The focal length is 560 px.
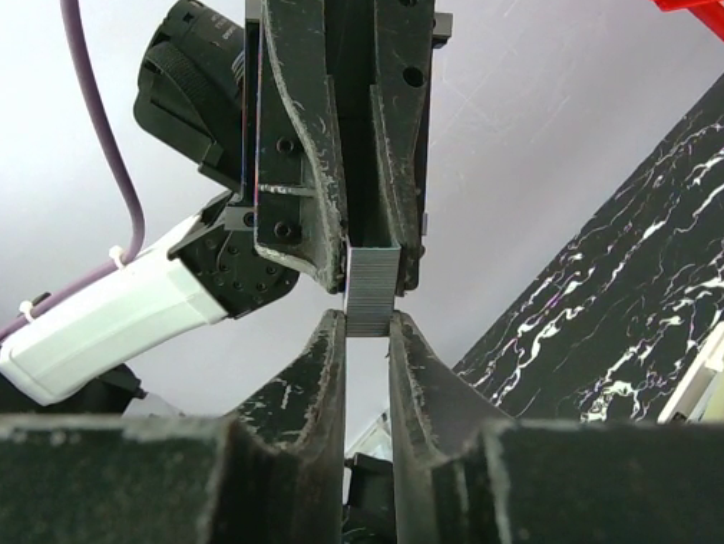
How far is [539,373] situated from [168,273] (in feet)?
1.412

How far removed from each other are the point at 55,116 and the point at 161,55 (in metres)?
0.492

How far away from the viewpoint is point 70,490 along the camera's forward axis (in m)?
0.032

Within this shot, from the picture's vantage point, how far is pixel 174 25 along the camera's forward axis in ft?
0.867

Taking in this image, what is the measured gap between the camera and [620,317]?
56.6 cm

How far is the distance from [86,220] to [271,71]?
60.7cm

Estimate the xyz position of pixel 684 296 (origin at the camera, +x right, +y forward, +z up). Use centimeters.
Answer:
(30.2, 51.4, -2.3)

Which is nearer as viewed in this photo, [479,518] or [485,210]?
[479,518]

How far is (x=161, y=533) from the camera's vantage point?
3.1 cm

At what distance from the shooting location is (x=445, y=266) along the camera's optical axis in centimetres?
76.2

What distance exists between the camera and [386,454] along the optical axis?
2.497ft

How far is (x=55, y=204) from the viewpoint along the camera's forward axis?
2.311 ft

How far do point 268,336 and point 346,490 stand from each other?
340 mm

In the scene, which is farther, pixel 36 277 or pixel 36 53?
pixel 36 277

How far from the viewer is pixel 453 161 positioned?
0.716m

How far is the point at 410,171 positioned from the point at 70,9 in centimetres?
17.5

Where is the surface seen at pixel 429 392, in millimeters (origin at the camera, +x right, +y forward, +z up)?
(11, 90, -19)

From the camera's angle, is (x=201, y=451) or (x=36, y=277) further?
(x=36, y=277)

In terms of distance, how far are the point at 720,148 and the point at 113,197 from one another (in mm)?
713

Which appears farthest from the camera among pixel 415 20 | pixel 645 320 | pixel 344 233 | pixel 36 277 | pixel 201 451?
pixel 36 277

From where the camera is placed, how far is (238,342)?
0.778m

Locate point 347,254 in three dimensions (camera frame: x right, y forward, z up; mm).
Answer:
(-4, 142, 4)

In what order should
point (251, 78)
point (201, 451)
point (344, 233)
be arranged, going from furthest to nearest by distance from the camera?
point (251, 78) > point (344, 233) > point (201, 451)
